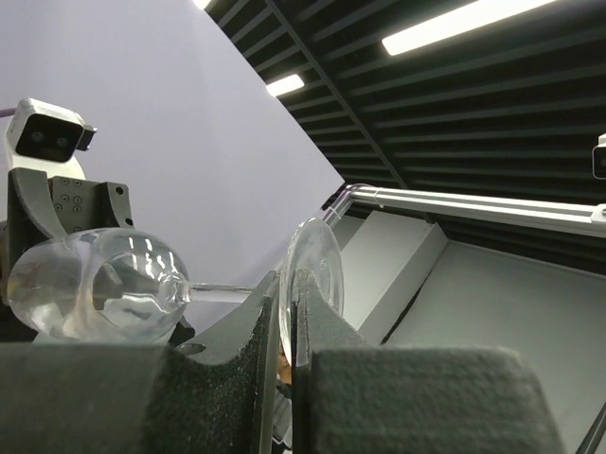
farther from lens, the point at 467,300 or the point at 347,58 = The point at 467,300.
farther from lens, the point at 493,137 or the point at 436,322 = The point at 436,322.
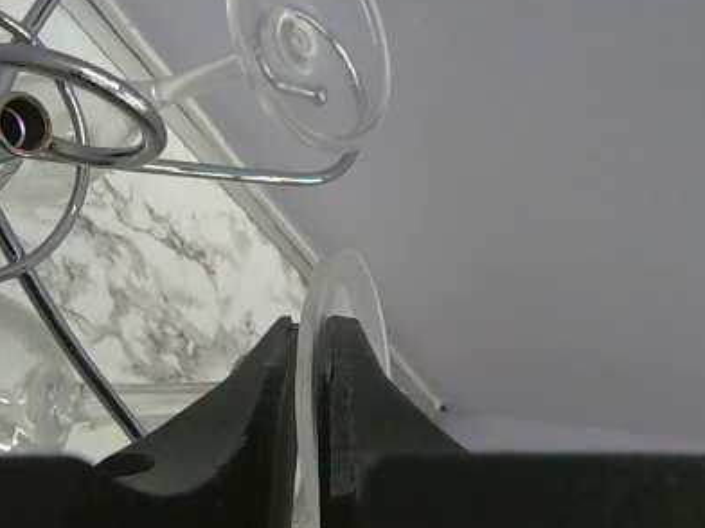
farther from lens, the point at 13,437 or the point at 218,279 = The point at 218,279.
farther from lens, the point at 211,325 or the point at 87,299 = The point at 211,325.
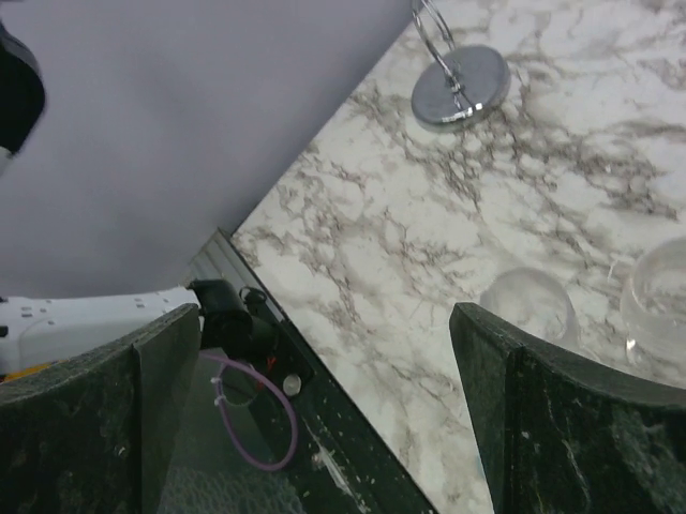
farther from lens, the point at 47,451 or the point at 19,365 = The point at 19,365.
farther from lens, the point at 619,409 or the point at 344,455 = The point at 344,455.
